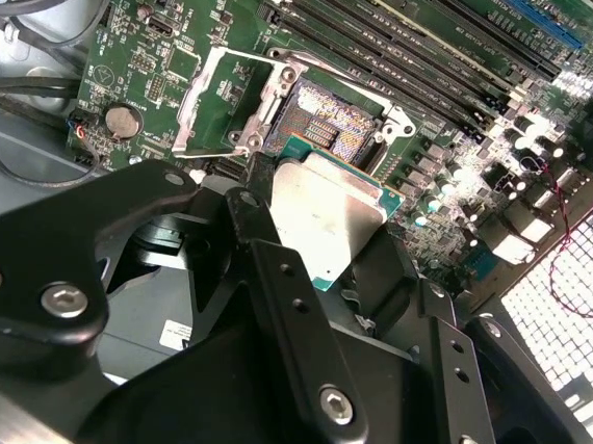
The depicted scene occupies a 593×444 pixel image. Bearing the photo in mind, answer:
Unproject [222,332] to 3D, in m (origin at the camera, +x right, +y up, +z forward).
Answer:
(-0.014, -0.021, 0.077)

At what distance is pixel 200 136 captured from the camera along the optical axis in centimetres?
26.4

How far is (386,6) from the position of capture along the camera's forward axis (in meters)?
0.206

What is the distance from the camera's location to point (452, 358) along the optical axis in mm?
90

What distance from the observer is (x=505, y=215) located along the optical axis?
28.9cm

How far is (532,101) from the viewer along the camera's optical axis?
0.251 m

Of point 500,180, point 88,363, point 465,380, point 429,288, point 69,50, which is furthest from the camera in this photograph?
point 500,180

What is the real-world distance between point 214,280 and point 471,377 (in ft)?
0.209

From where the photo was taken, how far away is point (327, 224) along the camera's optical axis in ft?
0.478

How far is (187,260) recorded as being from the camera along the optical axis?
0.360 feet

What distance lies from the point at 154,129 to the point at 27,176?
0.256 ft

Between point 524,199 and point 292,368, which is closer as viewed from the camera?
point 292,368

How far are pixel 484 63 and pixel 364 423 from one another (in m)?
0.234

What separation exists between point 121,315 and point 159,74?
0.465 ft

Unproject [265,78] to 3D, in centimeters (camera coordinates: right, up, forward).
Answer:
(-1.8, 8.5, 24.5)

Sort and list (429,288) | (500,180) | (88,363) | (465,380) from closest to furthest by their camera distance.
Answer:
(88,363) < (465,380) < (429,288) < (500,180)

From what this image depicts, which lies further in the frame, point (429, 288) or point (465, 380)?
point (429, 288)

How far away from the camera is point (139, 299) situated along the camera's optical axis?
20.6 centimetres

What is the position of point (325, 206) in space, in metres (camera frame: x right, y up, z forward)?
(0.010, 0.005, 0.142)

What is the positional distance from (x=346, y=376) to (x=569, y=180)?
263 millimetres

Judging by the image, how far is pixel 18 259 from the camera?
6.3 centimetres

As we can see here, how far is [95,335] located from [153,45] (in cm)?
21.7

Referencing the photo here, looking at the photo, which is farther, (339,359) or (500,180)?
(500,180)
